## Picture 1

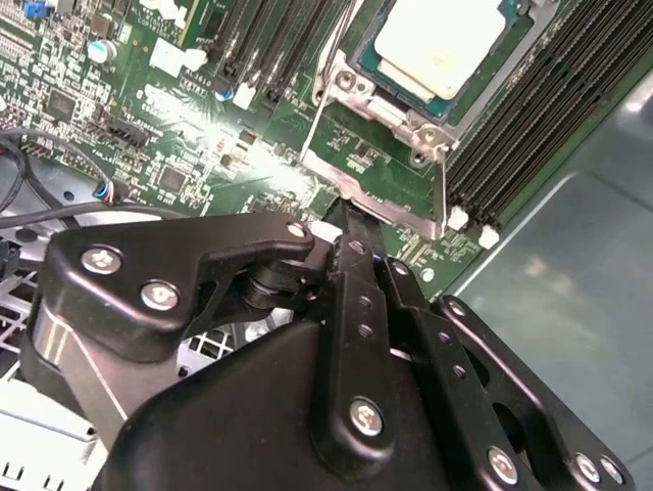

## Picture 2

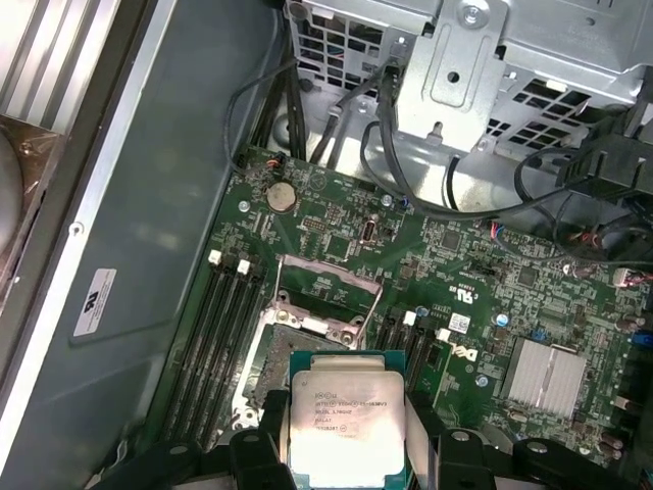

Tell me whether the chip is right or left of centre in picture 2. Right
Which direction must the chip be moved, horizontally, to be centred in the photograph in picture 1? Right
